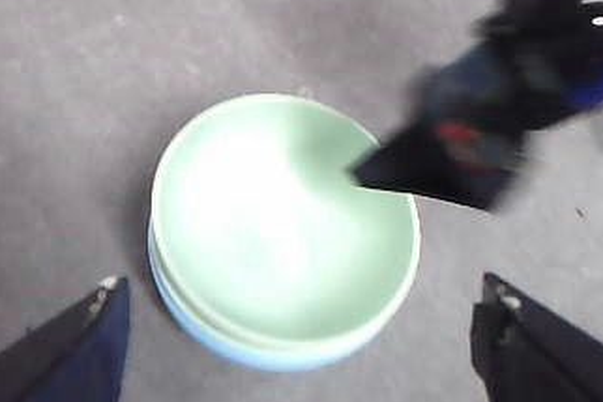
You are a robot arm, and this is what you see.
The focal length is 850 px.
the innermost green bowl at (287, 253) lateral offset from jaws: 1.1cm left
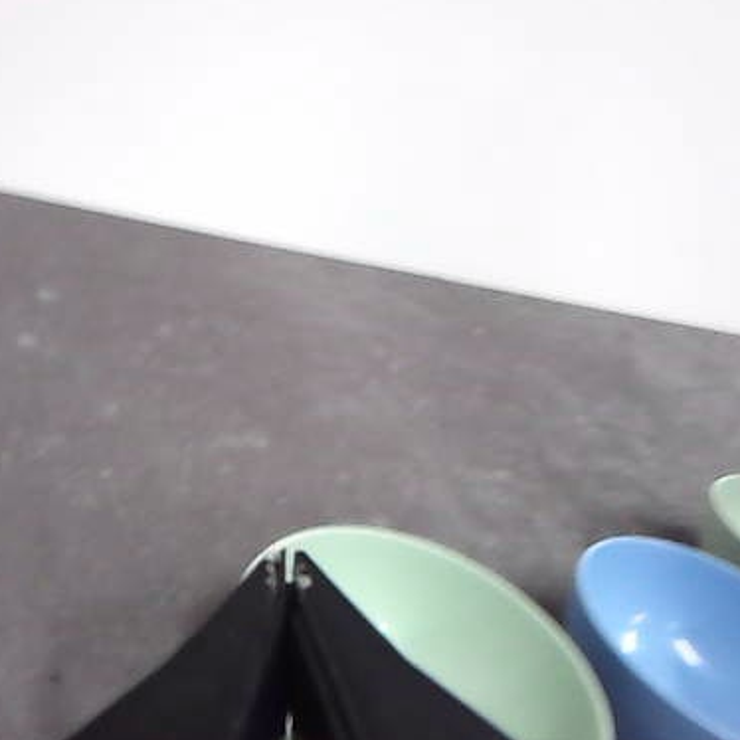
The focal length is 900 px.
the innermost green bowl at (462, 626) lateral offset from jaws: 7.2cm right
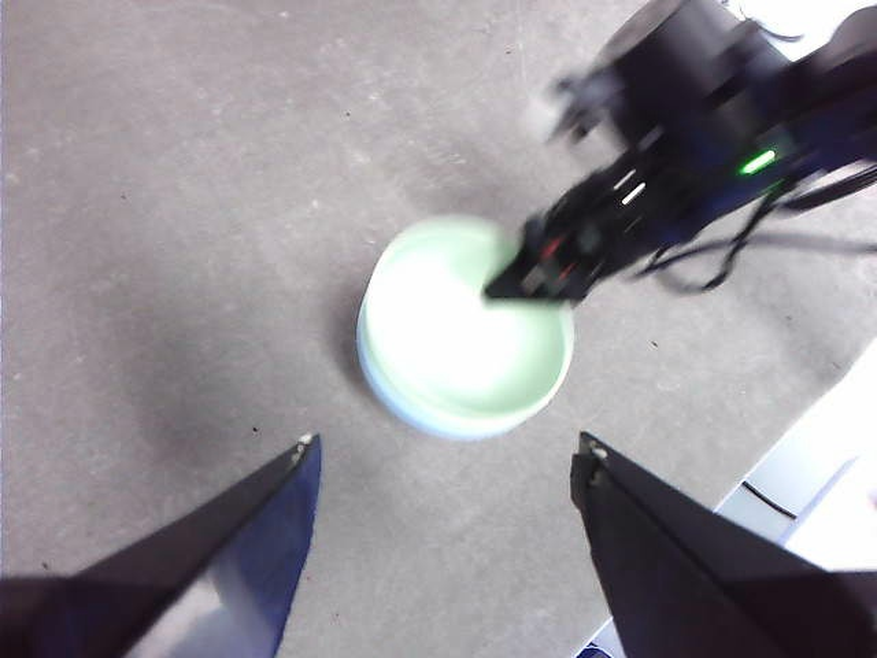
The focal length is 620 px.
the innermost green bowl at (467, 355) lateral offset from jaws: 1.2cm right
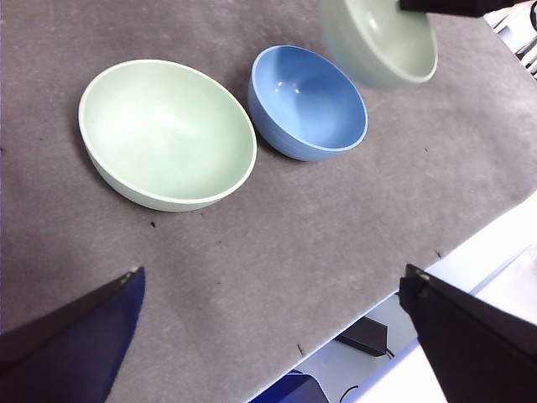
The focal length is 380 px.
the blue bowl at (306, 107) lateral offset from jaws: 3.7cm right
